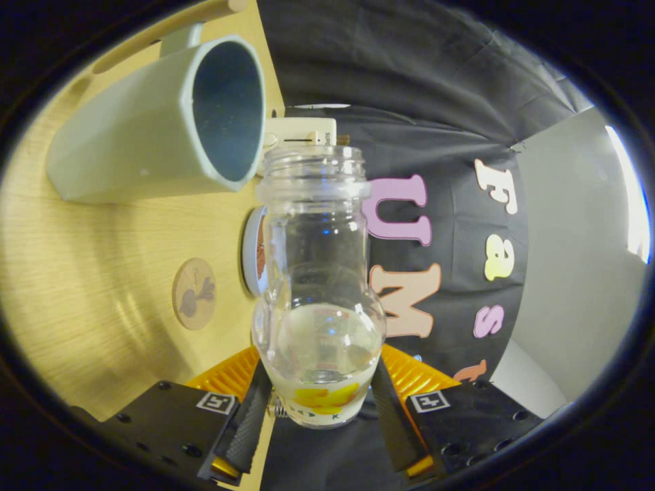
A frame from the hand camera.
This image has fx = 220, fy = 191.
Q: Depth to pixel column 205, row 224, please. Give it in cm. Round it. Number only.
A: 26
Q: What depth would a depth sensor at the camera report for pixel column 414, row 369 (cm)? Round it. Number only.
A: 9
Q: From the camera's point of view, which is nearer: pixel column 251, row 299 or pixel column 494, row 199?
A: pixel column 251, row 299
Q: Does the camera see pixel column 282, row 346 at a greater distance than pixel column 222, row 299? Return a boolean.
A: false
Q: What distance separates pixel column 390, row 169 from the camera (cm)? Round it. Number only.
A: 85
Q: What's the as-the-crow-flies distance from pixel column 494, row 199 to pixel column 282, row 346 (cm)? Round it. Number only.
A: 122
